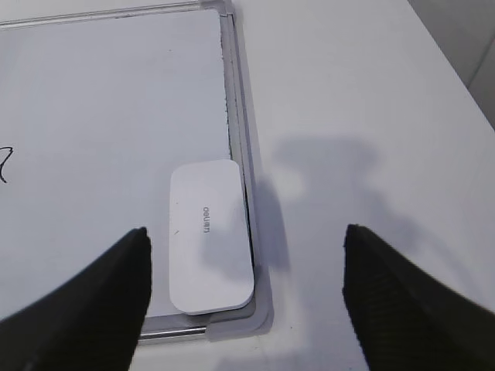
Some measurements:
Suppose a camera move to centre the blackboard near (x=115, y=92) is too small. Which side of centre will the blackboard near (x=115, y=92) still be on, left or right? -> left
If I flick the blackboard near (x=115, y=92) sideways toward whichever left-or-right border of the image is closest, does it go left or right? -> left
